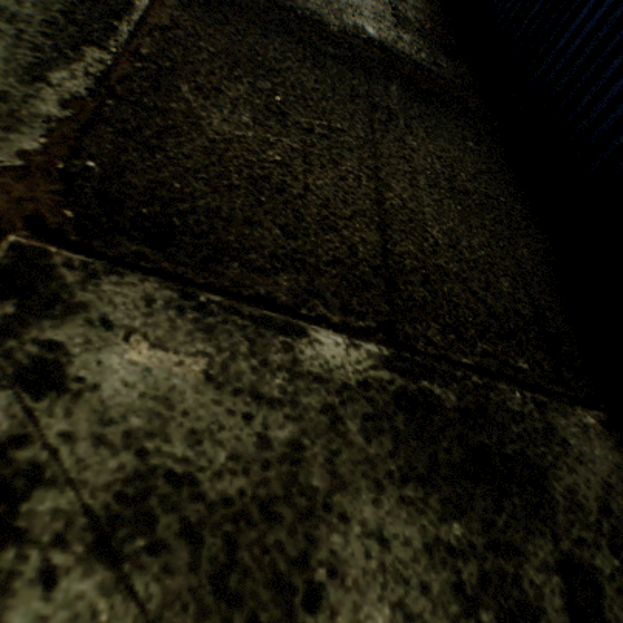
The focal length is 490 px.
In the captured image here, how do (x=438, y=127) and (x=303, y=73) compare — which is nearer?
(x=303, y=73)

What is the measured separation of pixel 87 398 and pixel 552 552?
96.1 inches

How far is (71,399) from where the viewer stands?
6.61 ft

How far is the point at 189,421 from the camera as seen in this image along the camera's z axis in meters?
2.17

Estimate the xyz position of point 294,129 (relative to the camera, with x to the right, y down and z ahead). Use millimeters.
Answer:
(-142, -1495, 4247)

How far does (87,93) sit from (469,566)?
364 centimetres

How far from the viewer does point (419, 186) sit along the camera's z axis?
4.54 meters

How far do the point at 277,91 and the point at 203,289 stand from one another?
2.60m

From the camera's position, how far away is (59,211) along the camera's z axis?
2.64m

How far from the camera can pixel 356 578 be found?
2.01 metres

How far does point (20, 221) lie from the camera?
2490 mm

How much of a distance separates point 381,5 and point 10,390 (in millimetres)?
7779

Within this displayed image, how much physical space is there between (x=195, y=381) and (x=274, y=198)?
165 centimetres

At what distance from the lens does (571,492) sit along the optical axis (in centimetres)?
287

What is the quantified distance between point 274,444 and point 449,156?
13.1ft

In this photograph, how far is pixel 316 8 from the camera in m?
6.37

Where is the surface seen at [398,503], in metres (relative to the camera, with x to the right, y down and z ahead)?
(0.42, 0.94, 2.33)

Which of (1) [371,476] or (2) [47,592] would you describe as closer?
(2) [47,592]

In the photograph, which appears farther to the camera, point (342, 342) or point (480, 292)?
point (480, 292)

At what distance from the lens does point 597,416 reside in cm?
345

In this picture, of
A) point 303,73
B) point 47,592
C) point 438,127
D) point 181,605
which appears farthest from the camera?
point 438,127

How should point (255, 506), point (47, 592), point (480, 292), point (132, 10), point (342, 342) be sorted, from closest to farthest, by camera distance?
point (47, 592) → point (255, 506) → point (342, 342) → point (480, 292) → point (132, 10)

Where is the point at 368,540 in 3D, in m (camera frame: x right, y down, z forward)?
(0.26, 1.03, 2.15)
